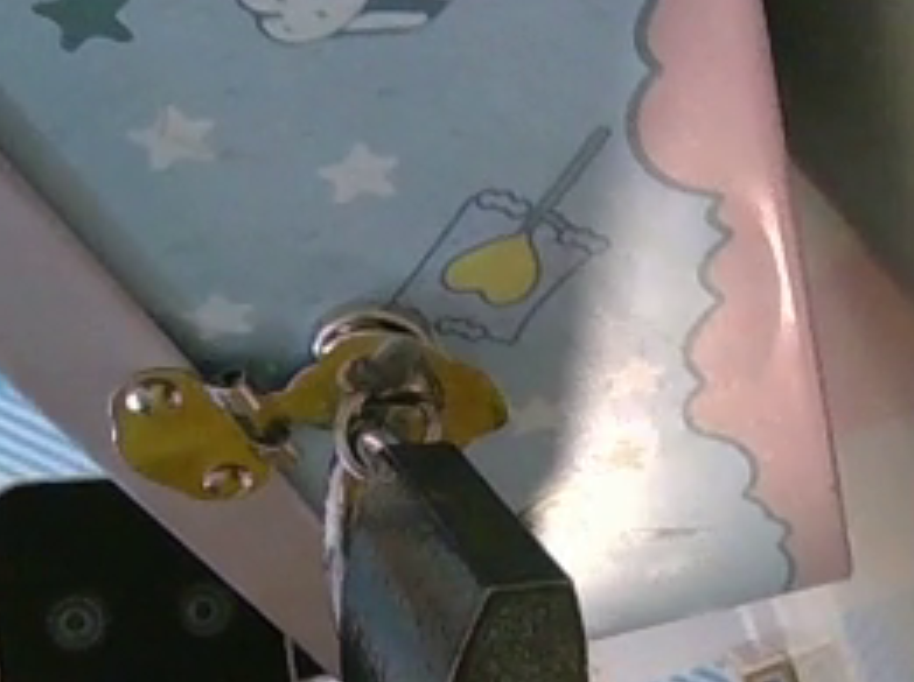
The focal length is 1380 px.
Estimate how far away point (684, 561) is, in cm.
19.0
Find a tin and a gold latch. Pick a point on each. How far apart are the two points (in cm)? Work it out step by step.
Tin: at (358, 19), depth ~ 11.3 cm
Gold latch: at (295, 410), depth ~ 14.0 cm
Offset in the image plane ~ 3.3 cm
Depth offset = 14.0 - 11.3 = 2.7 cm
Distance = sqrt(offset in the image plane**2 + depth offset**2) = sqrt(3.3**2 + 2.7**2) = 4.3 cm
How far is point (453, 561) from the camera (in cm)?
11.1
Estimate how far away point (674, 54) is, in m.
0.12
